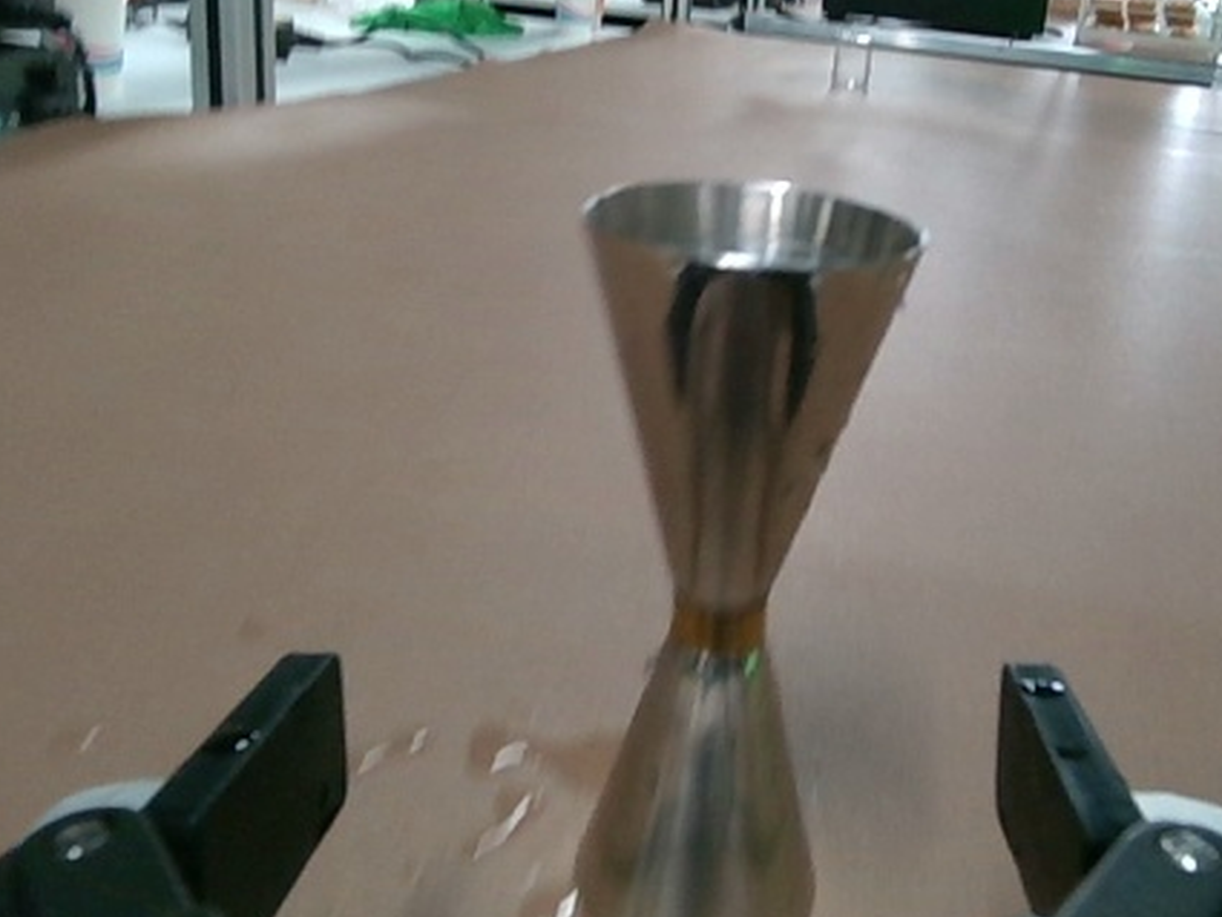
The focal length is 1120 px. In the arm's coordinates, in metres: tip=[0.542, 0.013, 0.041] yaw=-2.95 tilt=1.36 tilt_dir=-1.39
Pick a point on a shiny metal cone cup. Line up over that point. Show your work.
Shiny metal cone cup: at (751, 297)
Spot straight below the gripper: (675, 724)
Gap right in the image: about 0.006 m
Gap up in the image: about -0.004 m
Image right, in the arm's axes = (cos(yaw), sin(yaw)) = (cos(-2.95), sin(-2.95)) = (-0.982, -0.190)
Image up, in the arm's axes = (-sin(yaw), cos(yaw)) = (0.190, -0.982)
Move = gap right * image right + gap up * image up = 0.006 * (-0.982, -0.190) + (-0.004) * (0.190, -0.982) = (-0.007, 0.003) m
New position = tip + move = (0.542, 0.013) + (-0.007, 0.003) = (0.535, 0.016) m
Distance to move = sqrt((-0.007)^2 + 0.003^2) = 0.008 m
Lined up before moving (within 0.02 m)? 0.008 < 0.02, so yes
